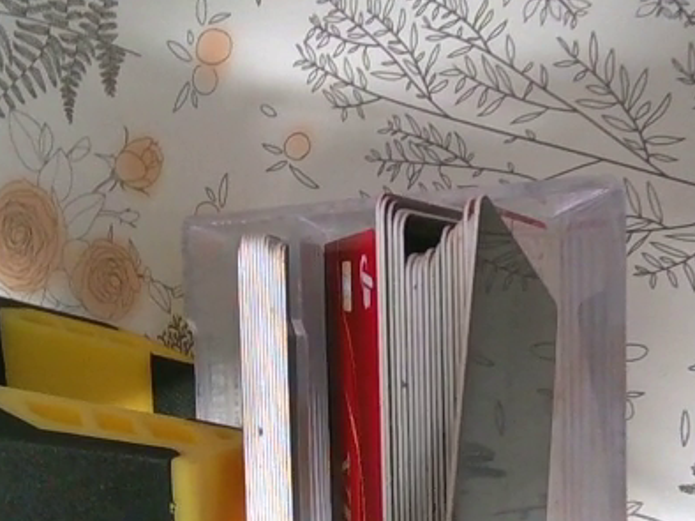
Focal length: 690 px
What's the depth of the spot at column 291, row 161 in this frame? Tell me briefly.
Answer:
About 205 mm from the camera.
What's the depth of the spot at column 101, row 428 in this frame? Tell me briefly.
Answer:
About 136 mm from the camera.
What's the depth of the spot at column 577, row 166 in this frame? Tell me briefly.
Answer:
About 169 mm from the camera.
What's the depth of the spot at column 607, row 232 in this frame? Tell me briefly.
Answer:
About 165 mm from the camera.
